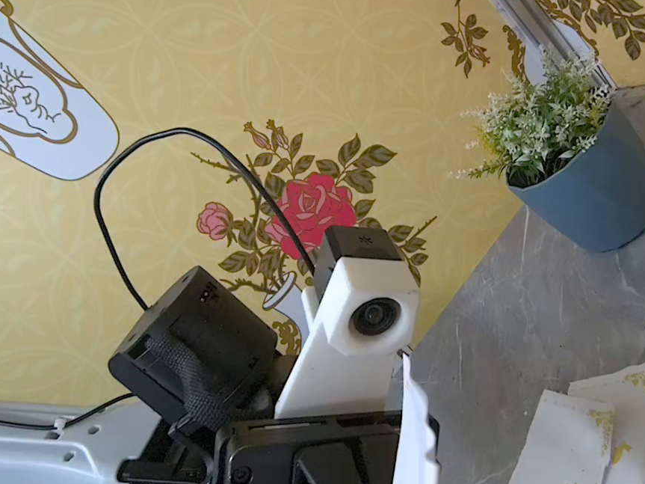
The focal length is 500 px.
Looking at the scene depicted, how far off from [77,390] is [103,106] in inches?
14.00

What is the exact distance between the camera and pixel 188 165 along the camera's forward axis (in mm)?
728

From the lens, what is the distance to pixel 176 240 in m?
0.740

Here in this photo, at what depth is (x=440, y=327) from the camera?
27.54 inches

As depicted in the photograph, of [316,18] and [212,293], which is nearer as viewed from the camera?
[212,293]

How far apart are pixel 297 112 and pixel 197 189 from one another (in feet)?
0.552

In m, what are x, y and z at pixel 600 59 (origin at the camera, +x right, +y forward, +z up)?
(0.411, 0.686, 0.252)

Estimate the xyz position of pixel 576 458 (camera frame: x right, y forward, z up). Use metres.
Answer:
(0.208, 0.379, -0.166)

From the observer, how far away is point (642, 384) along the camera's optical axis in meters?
0.361

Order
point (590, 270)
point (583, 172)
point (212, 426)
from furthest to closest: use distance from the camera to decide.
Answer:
1. point (590, 270)
2. point (583, 172)
3. point (212, 426)

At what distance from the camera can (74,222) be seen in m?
0.724

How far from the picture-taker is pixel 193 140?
2.376 feet

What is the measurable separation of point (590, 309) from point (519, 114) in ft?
0.648

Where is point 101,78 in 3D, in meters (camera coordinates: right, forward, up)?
(-0.268, 0.702, 0.190)

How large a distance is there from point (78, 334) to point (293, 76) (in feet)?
1.419

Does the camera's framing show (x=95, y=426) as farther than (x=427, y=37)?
No

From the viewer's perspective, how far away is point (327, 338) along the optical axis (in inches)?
7.78

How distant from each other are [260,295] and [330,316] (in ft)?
1.878

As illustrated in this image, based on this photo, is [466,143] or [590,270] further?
[466,143]

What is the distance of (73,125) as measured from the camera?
0.707 metres

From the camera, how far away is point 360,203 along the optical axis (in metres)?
0.759

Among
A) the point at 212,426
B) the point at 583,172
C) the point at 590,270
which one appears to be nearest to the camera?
the point at 212,426

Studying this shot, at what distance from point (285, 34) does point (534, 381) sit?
20.86 inches
